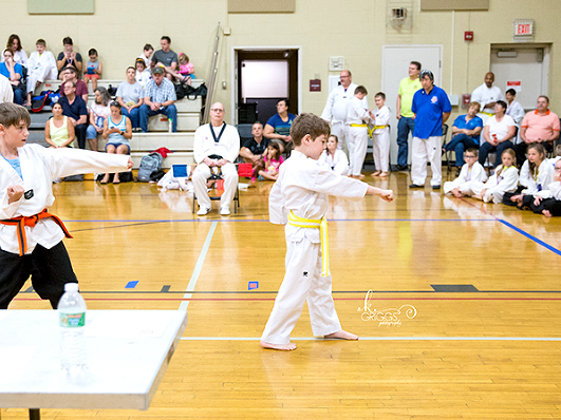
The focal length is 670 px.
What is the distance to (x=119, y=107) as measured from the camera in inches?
535

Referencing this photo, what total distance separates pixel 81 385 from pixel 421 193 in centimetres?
989

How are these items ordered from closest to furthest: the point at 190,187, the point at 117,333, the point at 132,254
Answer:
the point at 117,333 → the point at 132,254 → the point at 190,187

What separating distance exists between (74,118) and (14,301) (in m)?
8.67

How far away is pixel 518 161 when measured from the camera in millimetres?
13255

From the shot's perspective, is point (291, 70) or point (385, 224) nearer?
point (385, 224)

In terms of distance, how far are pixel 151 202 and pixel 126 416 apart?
7117 mm

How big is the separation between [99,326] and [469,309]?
353cm

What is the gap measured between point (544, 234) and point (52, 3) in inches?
464

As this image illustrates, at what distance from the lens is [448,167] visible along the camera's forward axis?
13959mm

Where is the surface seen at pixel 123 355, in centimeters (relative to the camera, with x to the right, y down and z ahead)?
(-56, 51, 234)

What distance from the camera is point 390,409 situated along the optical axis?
366 centimetres

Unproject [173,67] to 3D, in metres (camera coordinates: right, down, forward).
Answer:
(-2.35, -3.15, 14.62)

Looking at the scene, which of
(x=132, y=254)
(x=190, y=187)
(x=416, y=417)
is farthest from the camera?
(x=190, y=187)

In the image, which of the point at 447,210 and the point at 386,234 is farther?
the point at 447,210

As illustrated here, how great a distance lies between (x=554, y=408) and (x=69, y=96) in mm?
11846

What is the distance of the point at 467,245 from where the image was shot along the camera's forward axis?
7.54 m

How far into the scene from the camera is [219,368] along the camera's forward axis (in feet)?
13.7

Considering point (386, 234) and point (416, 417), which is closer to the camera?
point (416, 417)

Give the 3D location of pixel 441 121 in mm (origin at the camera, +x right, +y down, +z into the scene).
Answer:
(2796, -1542, 11852)

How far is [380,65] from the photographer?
15524 mm

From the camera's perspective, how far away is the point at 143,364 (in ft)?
7.41

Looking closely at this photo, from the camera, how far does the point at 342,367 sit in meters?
4.22
